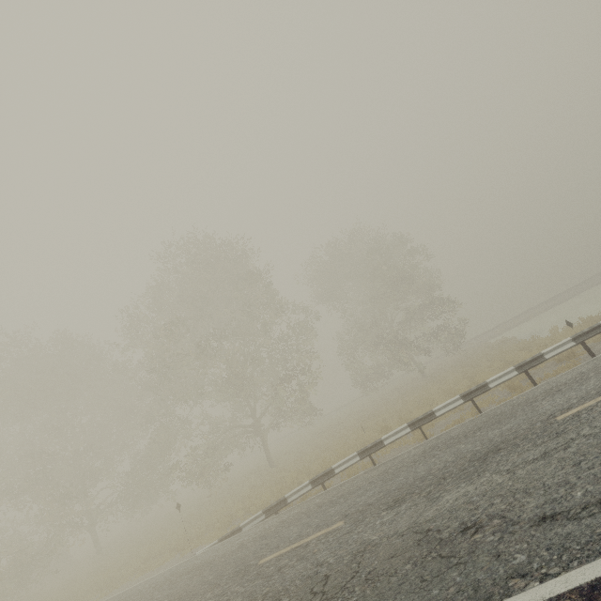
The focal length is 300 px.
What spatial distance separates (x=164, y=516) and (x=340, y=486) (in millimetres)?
22792

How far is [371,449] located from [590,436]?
6512mm

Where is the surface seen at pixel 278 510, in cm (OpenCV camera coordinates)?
(-78, 745, 1067)

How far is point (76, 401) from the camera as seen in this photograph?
26266mm

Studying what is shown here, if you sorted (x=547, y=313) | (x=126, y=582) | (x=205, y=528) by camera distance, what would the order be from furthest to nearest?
(x=547, y=313)
(x=205, y=528)
(x=126, y=582)

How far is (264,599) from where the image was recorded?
5461 millimetres

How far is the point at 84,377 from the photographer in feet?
80.7

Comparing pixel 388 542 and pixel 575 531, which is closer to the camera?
pixel 575 531

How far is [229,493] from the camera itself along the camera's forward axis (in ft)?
66.6

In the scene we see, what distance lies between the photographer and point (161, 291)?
890 inches

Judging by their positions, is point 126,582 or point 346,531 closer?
point 346,531

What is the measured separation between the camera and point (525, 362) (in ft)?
32.6

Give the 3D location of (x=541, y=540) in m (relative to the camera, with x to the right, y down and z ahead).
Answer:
(2.98, 2.97, 3.72)

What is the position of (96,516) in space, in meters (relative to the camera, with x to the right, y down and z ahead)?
(-15.44, 16.36, 22.72)

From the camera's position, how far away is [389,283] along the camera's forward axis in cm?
2486

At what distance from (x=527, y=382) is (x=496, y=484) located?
24.2 ft

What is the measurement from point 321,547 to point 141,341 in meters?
19.3

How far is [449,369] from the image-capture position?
2495 centimetres

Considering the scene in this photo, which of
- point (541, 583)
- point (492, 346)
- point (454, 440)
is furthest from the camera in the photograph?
point (492, 346)

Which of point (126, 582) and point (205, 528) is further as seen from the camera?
point (205, 528)

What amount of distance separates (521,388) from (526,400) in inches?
97.1

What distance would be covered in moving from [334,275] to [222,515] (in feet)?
66.6
